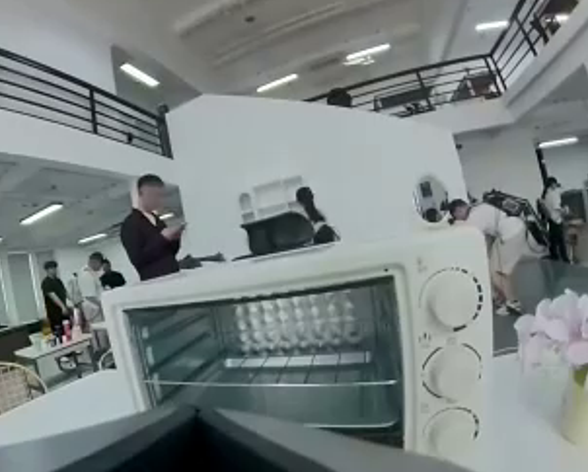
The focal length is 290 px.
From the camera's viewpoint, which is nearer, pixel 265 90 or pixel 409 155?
pixel 409 155

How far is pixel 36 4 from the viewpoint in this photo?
89.55 inches

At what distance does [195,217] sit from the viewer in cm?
427.0

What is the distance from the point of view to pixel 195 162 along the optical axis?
14.130 feet

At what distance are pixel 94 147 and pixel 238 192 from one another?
2.052m

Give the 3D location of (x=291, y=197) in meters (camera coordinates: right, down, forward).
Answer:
(-0.031, -0.514, 4.037)

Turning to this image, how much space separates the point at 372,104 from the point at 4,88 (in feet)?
19.904

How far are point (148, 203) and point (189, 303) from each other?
6.186ft

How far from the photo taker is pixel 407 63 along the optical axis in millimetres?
8329

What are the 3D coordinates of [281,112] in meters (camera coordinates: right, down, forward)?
(-0.118, -1.754, 4.095)

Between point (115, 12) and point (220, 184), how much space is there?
11.807 ft

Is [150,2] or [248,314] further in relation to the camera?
[150,2]

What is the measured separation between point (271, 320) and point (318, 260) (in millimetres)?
323

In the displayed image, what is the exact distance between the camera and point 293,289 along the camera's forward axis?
28.3 cm

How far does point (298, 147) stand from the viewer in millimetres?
4042

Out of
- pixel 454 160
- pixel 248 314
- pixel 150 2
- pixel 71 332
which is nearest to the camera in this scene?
pixel 248 314

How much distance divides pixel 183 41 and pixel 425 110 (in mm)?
5259

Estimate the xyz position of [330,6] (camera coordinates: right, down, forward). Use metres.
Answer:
(1.128, -5.111, 5.978)

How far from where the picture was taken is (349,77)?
8424mm

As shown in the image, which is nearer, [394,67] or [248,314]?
[248,314]

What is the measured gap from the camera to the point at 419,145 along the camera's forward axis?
384.8 cm

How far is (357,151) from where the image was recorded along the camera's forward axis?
3957 millimetres

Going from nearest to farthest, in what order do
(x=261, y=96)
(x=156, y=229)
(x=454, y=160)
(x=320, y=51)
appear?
(x=156, y=229) → (x=454, y=160) → (x=320, y=51) → (x=261, y=96)
